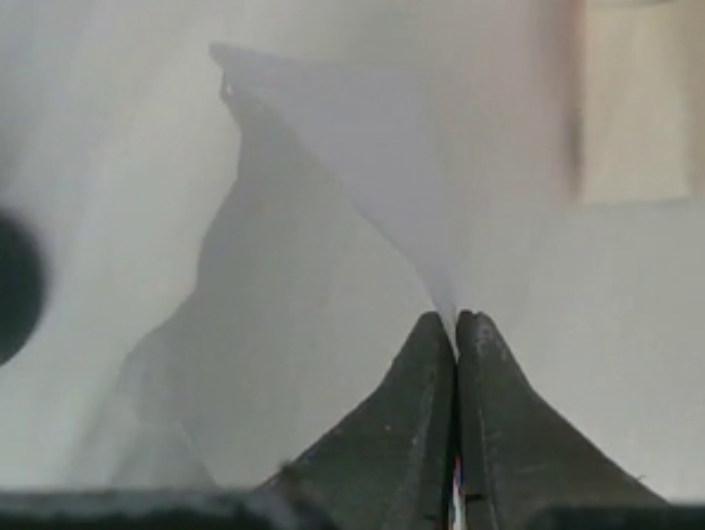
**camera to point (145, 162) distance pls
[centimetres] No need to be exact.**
The distance between the lens and point (145, 162) is 49 cm.

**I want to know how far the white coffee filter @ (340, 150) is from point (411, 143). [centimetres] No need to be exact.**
A string stretched from the white coffee filter @ (340, 150) to point (411, 143) would measure 4 cm.

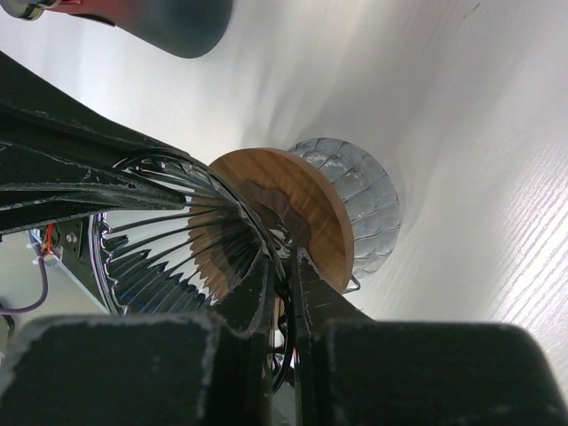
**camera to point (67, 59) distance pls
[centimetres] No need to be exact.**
The distance between the lens and point (67, 59) is 41 cm.

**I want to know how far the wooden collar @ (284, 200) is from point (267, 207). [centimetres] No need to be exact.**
A string stretched from the wooden collar @ (284, 200) to point (267, 207) would measure 1 cm.

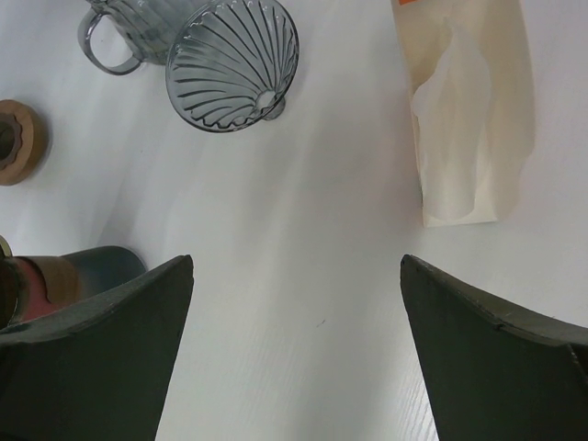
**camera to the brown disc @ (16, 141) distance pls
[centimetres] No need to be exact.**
The distance between the lens and the brown disc @ (16, 141) is 40 cm.

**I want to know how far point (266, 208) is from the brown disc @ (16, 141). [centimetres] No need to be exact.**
A string stretched from point (266, 208) to the brown disc @ (16, 141) would measure 30 cm.

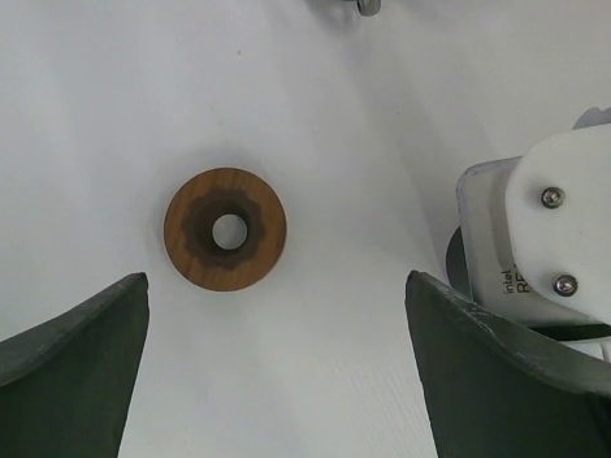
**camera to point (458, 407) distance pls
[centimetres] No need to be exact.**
The distance between the lens and point (458, 407) is 11 cm.

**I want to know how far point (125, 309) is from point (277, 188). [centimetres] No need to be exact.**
A string stretched from point (125, 309) to point (277, 188) would measure 31 cm.

